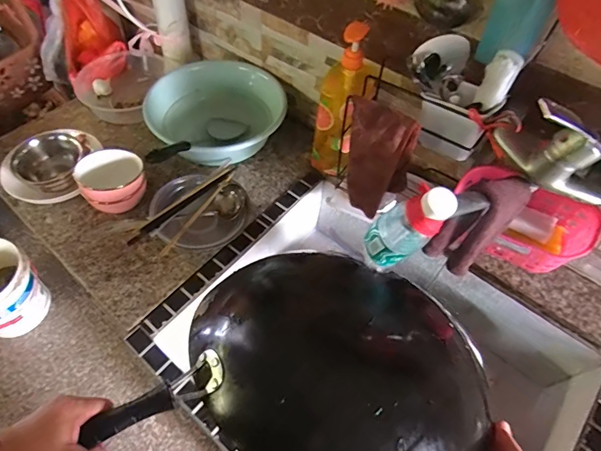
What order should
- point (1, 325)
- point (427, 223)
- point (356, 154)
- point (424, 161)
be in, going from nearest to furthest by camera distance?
point (427, 223) < point (356, 154) < point (424, 161) < point (1, 325)

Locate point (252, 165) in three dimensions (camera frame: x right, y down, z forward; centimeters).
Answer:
(-10.8, -13.4, 89.8)

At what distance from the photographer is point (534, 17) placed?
1.744ft

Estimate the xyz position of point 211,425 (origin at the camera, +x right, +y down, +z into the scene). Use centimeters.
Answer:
(-13.3, 29.6, 59.4)

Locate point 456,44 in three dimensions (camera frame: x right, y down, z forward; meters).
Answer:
(0.206, -0.242, 0.566)

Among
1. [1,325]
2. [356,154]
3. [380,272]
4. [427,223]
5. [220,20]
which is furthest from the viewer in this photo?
[1,325]

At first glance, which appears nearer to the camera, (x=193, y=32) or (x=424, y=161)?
(x=424, y=161)

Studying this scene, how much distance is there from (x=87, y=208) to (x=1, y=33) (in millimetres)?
885

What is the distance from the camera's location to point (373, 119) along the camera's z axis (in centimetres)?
62.4

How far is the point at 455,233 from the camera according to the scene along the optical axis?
601 mm

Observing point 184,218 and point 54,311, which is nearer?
point 184,218

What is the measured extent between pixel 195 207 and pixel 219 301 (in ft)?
0.849

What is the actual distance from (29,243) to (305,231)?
1.240 m

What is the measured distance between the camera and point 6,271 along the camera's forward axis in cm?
137.2

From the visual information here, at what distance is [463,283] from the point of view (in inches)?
32.66

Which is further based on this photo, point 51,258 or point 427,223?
point 51,258

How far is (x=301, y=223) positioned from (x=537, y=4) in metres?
0.567

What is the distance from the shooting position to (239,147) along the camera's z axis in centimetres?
81.0

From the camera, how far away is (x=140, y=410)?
1.399 ft

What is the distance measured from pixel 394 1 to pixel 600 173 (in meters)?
0.385

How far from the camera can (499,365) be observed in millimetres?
897

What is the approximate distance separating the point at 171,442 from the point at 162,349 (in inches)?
28.78

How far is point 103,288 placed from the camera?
0.694 metres
